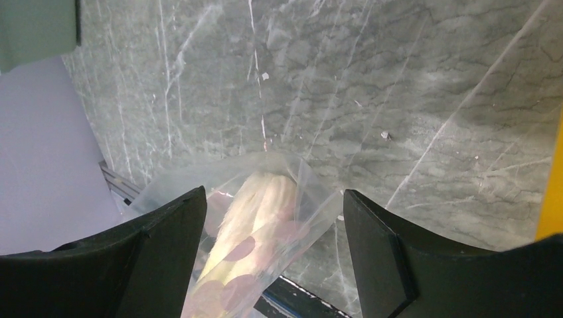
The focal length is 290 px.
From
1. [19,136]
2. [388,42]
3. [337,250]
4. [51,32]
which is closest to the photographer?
[388,42]

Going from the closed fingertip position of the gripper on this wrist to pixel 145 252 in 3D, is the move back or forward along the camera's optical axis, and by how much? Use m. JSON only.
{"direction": "back", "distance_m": 0.065}

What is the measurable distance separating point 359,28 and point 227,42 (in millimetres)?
127

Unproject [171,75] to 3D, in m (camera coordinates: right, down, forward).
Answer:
(-0.134, -0.096, 0.334)

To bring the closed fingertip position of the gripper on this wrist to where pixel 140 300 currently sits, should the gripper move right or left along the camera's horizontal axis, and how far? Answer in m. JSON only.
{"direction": "left", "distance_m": 0.036}

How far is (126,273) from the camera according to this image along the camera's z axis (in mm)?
75

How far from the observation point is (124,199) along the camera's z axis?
2.119 feet

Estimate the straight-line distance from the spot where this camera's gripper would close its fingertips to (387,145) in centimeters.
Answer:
9.9

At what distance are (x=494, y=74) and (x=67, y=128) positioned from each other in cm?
71.7

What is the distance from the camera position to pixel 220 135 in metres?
0.324

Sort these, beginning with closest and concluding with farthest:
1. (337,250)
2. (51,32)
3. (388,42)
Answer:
(388,42)
(337,250)
(51,32)

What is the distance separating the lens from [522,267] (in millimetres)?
41

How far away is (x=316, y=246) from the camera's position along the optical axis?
0.990 ft

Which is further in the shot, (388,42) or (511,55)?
(388,42)

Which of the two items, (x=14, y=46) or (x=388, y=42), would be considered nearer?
(x=388, y=42)

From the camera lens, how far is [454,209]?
0.193 metres

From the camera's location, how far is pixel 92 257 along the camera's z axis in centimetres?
6.3

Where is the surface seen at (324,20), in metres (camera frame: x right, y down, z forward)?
(0.026, -0.093, 0.193)

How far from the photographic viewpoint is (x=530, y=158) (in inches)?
6.08

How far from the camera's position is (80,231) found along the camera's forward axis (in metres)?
0.674

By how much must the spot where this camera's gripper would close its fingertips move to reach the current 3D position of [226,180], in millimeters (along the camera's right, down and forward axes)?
(-68, 9, 206)

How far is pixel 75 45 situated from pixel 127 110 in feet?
0.437

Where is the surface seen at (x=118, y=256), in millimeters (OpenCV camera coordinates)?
(-42, 25, 71)

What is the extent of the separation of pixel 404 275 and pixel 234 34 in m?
0.234

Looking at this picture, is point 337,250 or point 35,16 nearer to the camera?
point 337,250

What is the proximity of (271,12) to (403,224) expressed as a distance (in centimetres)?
18.7

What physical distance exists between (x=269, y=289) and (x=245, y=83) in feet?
0.964
